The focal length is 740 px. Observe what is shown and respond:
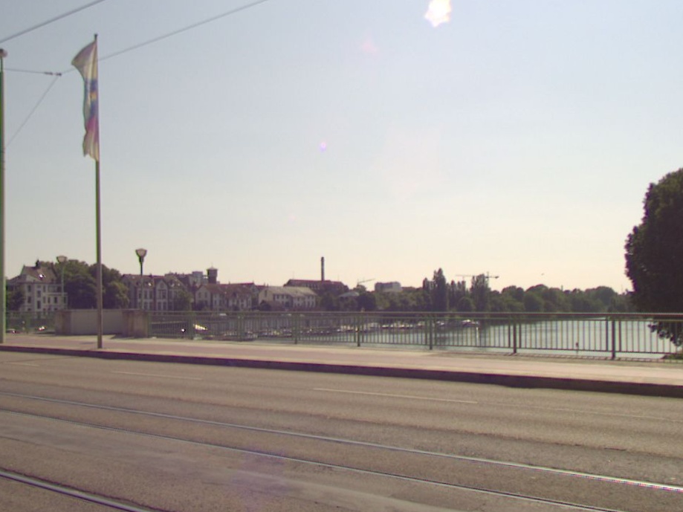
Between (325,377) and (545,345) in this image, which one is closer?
(325,377)

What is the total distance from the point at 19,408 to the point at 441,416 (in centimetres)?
570

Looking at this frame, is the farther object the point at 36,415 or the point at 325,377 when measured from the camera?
the point at 325,377

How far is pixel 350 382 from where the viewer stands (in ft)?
49.7

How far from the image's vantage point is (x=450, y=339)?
69.6 ft

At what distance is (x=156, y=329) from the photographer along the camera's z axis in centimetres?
2819

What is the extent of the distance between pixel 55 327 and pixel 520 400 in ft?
80.8

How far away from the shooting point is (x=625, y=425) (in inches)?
377

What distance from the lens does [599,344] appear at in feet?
63.2

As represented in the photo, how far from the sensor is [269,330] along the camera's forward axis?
81.8 feet

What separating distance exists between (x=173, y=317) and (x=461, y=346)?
1167 cm

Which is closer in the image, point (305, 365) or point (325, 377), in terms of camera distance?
point (325, 377)

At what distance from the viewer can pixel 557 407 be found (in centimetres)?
1116

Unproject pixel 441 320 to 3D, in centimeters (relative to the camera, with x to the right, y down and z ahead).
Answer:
(278, 179, 2147)

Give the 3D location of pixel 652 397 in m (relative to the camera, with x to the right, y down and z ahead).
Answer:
(5.16, 2.32, 13.09)

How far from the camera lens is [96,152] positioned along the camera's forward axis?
2320 cm

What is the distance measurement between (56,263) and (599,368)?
23.6 m

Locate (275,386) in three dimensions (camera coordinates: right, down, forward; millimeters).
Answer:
(-1279, 2439, 14060)

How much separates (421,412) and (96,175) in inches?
642

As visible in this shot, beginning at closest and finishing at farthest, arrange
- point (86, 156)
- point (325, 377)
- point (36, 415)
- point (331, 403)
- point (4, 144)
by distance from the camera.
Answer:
point (36, 415), point (331, 403), point (325, 377), point (86, 156), point (4, 144)

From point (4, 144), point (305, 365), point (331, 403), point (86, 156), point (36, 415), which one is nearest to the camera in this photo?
point (36, 415)

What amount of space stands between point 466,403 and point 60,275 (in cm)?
2474

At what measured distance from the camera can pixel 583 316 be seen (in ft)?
63.4
